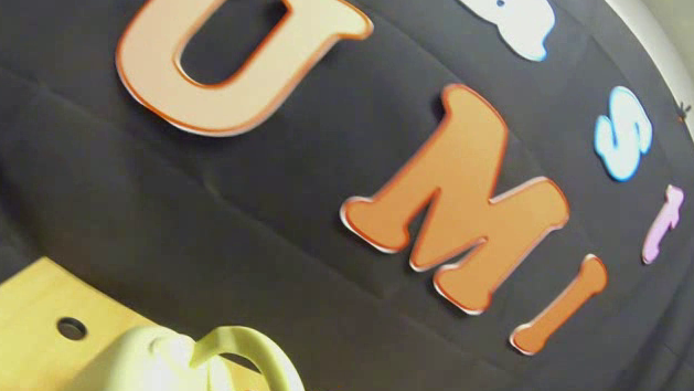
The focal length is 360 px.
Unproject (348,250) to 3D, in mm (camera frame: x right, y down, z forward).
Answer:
(3, 100, 570)

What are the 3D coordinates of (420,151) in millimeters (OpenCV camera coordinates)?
(115, -78, 536)

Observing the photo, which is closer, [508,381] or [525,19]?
[525,19]

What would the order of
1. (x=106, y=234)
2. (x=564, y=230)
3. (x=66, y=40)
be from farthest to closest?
1. (x=564, y=230)
2. (x=106, y=234)
3. (x=66, y=40)

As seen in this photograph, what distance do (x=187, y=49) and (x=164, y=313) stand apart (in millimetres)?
511

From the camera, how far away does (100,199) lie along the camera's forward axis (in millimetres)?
457

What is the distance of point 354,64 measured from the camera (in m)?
0.48

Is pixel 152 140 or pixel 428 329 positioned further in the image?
pixel 428 329

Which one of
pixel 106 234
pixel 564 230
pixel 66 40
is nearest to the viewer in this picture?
pixel 66 40

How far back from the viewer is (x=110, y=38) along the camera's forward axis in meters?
0.38

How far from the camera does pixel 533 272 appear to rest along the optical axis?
645mm

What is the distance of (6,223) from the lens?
16.26 inches

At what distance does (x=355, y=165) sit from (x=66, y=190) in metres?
0.47

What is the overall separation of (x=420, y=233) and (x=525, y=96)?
1.100ft

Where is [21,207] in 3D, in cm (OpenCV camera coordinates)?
(-55.1, -0.4, 41.7)

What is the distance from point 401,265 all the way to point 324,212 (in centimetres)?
17.7

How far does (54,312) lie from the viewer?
43.5 cm

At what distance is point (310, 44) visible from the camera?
1.495 ft

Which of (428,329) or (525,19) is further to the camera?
(428,329)

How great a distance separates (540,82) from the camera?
0.54 meters

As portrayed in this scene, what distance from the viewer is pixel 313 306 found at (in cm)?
59.3

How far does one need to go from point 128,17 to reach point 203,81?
0.17 m

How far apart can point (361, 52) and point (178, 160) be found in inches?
12.58
